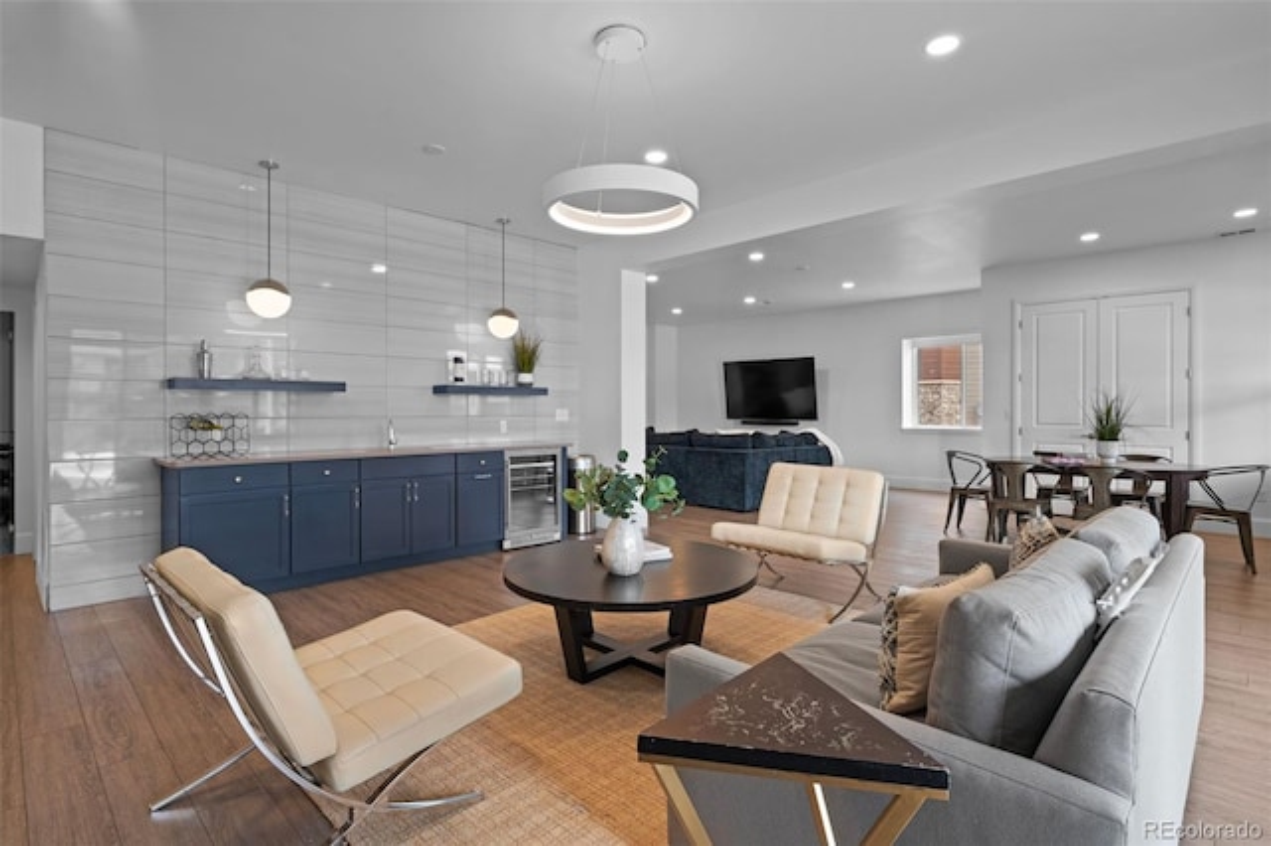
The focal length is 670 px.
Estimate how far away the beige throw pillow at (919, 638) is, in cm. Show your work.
Endpoints: (984, 563), (901, 715)
Actual size ≈ 41.3 cm
Size in the image = √((984 − 901)² + (715 − 563)²) = 173 px
Distance from the camera = focal length × actual size / size in the image = 670 × 41.3 / 173 = 159.9 cm
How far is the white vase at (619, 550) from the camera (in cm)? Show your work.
Endpoints: (622, 517), (622, 577)
Actual size ≈ 25.7 cm
Size in the image = 577 − 517 = 60 px
Distance from the camera = focal length × actual size / size in the image = 670 × 25.7 / 60 = 287.0 cm
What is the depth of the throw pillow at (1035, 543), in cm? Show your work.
Endpoints: (1009, 570), (1060, 533)
Actual size ≈ 21.5 cm
Size in the image = √((1060 − 1009)² + (570 − 533)²) = 63 px
Distance from the camera = focal length × actual size / size in the image = 670 × 21.5 / 63 = 228.7 cm
